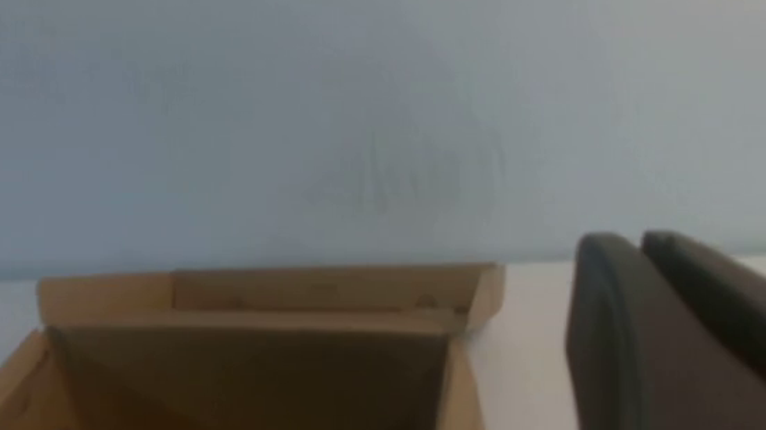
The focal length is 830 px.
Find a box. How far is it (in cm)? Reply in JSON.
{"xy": [261, 362], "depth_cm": 61.5}
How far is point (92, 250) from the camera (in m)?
0.94
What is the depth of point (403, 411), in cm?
60.9
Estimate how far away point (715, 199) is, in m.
0.76
